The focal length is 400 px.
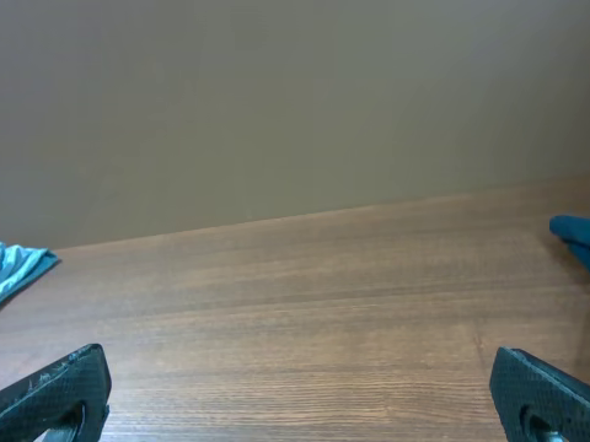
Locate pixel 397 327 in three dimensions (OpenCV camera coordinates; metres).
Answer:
(0.096, 0.100, 0.370)

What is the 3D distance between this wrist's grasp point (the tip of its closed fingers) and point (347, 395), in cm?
24.8

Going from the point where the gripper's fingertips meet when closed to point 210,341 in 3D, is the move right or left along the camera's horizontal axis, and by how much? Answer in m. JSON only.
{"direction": "left", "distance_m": 0.090}

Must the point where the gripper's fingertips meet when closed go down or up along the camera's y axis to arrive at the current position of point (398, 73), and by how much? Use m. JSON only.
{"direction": "up", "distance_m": 0.229}

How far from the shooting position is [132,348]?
1.432ft

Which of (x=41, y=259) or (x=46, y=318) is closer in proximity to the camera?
(x=46, y=318)

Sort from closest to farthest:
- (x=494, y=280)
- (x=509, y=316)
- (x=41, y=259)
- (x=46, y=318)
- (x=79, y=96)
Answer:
(x=509, y=316) < (x=494, y=280) < (x=46, y=318) < (x=79, y=96) < (x=41, y=259)

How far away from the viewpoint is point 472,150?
550 millimetres

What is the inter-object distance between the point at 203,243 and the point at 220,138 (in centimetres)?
16.7

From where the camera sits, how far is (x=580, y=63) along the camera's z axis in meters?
0.476

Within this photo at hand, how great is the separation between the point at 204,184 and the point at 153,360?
0.307 meters

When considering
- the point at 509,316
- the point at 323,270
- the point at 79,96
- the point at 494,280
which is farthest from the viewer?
the point at 79,96

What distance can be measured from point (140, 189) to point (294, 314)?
383 millimetres

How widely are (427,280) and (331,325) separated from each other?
0.382ft

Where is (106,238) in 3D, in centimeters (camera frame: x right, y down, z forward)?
(-34.0, 3.2, 73.0)

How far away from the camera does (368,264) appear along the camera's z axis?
18.68 inches

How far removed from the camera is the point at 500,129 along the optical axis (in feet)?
1.741

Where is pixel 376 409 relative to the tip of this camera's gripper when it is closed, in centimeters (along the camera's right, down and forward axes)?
(5.9, 10.8, 20.3)

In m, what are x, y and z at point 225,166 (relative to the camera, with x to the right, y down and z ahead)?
(-0.107, -0.085, 0.621)

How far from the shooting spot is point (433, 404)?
0.289m

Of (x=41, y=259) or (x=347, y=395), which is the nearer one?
(x=347, y=395)

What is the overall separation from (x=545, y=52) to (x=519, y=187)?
0.593ft

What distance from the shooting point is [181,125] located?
0.599m

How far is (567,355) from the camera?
0.299 m

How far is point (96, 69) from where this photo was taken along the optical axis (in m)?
0.576

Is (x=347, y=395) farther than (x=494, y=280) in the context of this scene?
No

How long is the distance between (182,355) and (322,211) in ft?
1.037
